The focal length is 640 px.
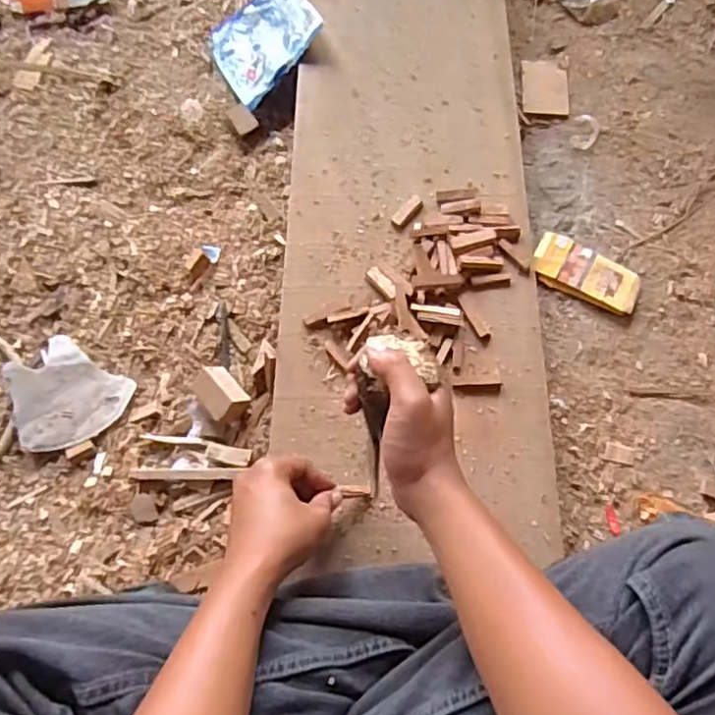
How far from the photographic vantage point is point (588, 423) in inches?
26.52

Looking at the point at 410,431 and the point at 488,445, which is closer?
the point at 410,431

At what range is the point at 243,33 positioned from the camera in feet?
2.95

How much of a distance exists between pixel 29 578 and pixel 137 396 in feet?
0.65

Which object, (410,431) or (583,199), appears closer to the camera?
(410,431)

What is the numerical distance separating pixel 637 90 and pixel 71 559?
87.7 centimetres

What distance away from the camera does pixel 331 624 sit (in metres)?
0.51

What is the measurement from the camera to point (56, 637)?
44.2 centimetres

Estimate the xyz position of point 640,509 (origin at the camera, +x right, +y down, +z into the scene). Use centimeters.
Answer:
(28.4, 15.1, 63.9)

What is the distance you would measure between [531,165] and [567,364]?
27.8 cm

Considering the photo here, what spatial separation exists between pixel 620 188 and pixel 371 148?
0.32 m

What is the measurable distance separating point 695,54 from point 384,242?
53.4 cm

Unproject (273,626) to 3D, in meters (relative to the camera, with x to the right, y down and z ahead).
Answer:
(-0.061, 0.199, 0.502)

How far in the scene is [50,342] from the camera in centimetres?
73.4

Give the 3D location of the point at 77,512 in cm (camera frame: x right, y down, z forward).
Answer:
(-28.5, 15.6, 69.4)

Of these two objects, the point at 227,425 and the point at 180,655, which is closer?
the point at 180,655

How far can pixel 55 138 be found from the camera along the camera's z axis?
2.851 feet

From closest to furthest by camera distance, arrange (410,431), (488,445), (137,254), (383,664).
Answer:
1. (410,431)
2. (383,664)
3. (488,445)
4. (137,254)

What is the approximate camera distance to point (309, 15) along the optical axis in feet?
2.71

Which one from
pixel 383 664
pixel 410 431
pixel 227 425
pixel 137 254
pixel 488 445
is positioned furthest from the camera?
pixel 137 254

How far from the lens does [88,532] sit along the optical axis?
0.69 m

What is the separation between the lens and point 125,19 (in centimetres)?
94.7

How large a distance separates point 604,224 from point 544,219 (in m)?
0.07
